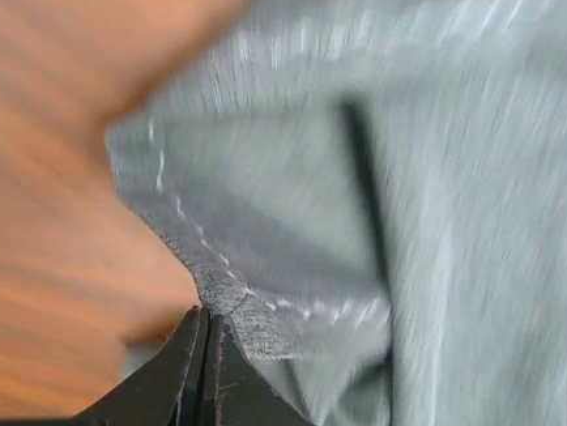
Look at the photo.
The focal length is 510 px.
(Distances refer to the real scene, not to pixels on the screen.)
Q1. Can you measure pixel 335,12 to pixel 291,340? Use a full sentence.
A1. The actual distance between pixel 335,12 and pixel 291,340 is close to 14.8 centimetres.

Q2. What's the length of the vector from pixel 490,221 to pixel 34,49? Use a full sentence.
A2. From pixel 490,221 to pixel 34,49 it is 24.8 centimetres.

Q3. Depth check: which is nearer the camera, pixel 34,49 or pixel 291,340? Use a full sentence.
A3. Between pixel 34,49 and pixel 291,340, the one that comes first in depth is pixel 34,49.

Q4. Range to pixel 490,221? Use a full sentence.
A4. The distance from the camera to pixel 490,221 comes out to 29.8 centimetres.

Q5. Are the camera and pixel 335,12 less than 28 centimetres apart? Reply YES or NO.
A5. YES.

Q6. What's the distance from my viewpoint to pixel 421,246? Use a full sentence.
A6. Relative to the camera, pixel 421,246 sits at a depth of 26.8 centimetres.

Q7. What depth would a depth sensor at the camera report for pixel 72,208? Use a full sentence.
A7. The scene depth at pixel 72,208 is 21.9 centimetres.

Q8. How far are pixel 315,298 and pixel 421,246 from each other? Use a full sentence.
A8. The distance of pixel 315,298 from pixel 421,246 is about 6.4 centimetres.

